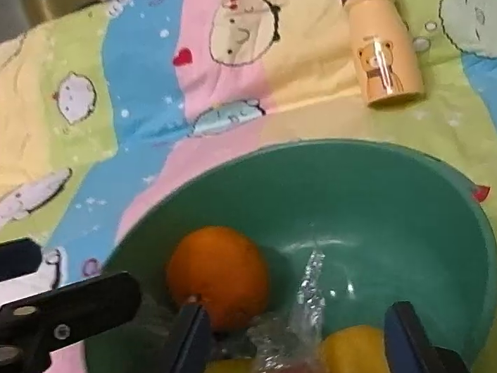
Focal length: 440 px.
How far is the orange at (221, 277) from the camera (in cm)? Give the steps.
Real size ≈ 6.5 cm
Endpoints: (176, 248), (266, 307)
Size in pixels = √((266 - 176)² + (307 - 248)²) = 108 px
Depth = focal length · real size / size in pixels = 440 · 6.5 / 108 = 26.5 cm
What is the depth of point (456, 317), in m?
0.223
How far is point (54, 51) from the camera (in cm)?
57.3
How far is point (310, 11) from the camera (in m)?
0.504
